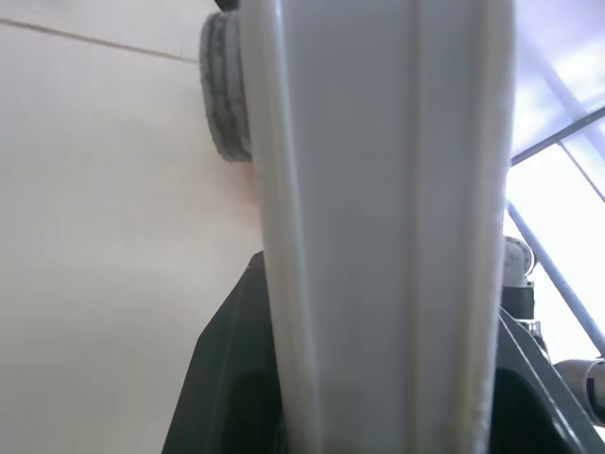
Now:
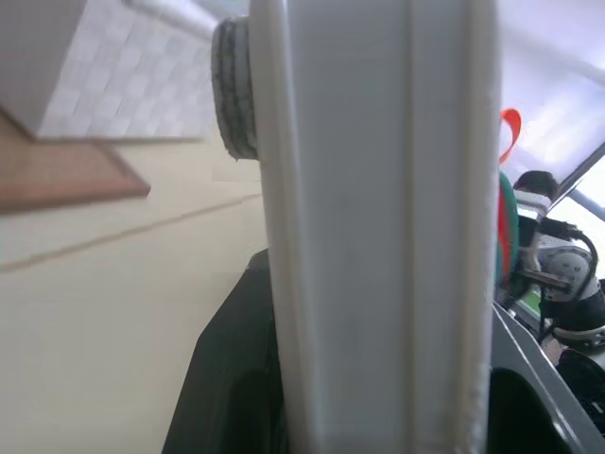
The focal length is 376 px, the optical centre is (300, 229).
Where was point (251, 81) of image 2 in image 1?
moved
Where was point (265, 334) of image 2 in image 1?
on the gripper
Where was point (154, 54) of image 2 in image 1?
out of view
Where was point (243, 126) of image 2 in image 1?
on the gripper
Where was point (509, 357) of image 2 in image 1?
on the gripper
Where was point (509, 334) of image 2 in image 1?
on the gripper
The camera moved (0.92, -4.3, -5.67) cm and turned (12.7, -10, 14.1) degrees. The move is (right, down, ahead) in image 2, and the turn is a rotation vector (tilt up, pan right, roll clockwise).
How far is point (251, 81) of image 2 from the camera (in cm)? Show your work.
In image 1: it moved, so can't triangulate
Depth ≈ 5.9 cm
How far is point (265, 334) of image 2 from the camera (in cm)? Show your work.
In image 1: it moves with the camera, so can't triangulate
Depth ≈ 6.4 cm
